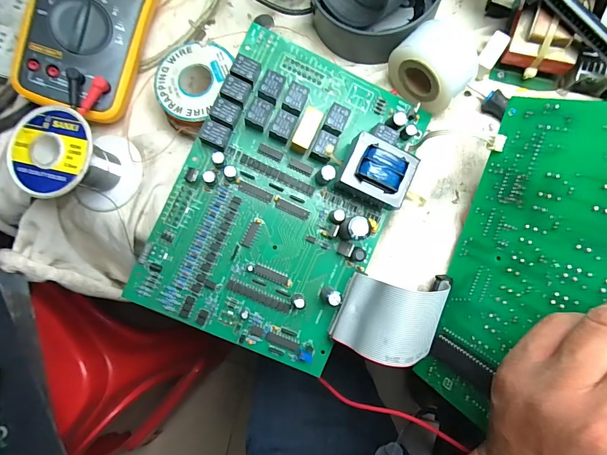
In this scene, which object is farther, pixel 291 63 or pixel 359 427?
pixel 359 427

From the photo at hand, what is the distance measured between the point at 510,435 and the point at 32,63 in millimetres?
398

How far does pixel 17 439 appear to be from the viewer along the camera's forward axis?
1.412 feet

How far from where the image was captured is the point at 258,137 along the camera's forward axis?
0.283 metres

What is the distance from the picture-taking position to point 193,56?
0.292 meters

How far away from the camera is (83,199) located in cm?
31.7

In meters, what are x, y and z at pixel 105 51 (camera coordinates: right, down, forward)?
(-0.160, -0.142, 0.297)

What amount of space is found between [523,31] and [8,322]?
0.636m

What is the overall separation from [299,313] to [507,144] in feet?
0.620

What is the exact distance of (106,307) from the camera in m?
0.633

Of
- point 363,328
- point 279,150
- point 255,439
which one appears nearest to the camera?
point 363,328

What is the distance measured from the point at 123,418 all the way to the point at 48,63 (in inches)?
34.67

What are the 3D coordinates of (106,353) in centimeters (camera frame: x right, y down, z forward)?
(-30.0, 19.1, 55.9)

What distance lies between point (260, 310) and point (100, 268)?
21.3cm

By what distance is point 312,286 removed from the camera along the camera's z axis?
0.285 meters

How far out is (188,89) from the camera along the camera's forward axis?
304mm

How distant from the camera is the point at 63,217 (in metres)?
0.320

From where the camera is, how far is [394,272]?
286 millimetres

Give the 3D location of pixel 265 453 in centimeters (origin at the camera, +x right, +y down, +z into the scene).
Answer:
(-4.2, 24.8, 40.3)

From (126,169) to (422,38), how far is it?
25.9cm

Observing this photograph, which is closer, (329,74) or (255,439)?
(329,74)

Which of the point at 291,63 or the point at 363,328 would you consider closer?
the point at 363,328

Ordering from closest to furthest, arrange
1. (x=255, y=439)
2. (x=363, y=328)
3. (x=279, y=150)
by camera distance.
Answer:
(x=363, y=328) → (x=279, y=150) → (x=255, y=439)
